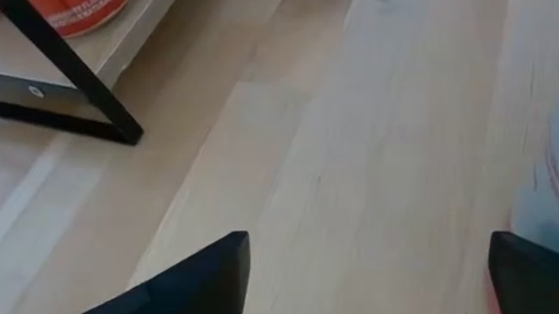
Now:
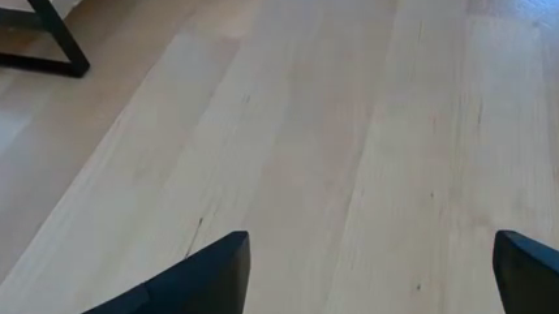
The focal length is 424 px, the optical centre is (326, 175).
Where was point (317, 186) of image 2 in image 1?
[407, 309]
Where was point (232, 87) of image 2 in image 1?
[301, 160]
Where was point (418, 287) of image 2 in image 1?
out of view
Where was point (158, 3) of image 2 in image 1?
[215, 43]
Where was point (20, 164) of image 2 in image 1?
[74, 259]
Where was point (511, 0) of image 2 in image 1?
out of view
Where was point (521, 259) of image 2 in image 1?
on the gripper
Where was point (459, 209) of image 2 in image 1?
out of view
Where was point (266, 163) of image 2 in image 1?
[344, 271]
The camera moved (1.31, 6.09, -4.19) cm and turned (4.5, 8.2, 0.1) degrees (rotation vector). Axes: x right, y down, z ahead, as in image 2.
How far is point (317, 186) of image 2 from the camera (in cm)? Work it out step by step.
Match in image 1: (407, 309)
Lens distortion: small
Without the rotation = (407, 309) rotated by (-4.5, -8.2, -0.1) degrees = (347, 344)
Parallax in y = 344 - 186 = 158 px
Pixels from centre = 344 - 175 = 169 px
Depth = (focal length * move down - pixels from centre * move ahead) / parallax = (424 * 6.09 - 169 * (-4.19)) / 158 = (2582.16 - (-708.11)) / 158 = 3290.27 / 158 = 20.8 cm
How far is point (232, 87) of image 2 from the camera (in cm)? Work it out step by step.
Match in image 1: (301, 160)
Lens distortion: small
Without the rotation = (301, 160) rotated by (-4.5, -8.2, -0.1) degrees = (239, 194)
Parallax in y = 194 - 87 = 107 px
Pixels from centre = 194 - 175 = 19 px
Depth = (focal length * move down - pixels from centre * move ahead) / parallax = (424 * 6.09 - 19 * (-4.19)) / 107 = (2582.16 - (-79.61)) / 107 = 2661.77 / 107 = 24.9 cm
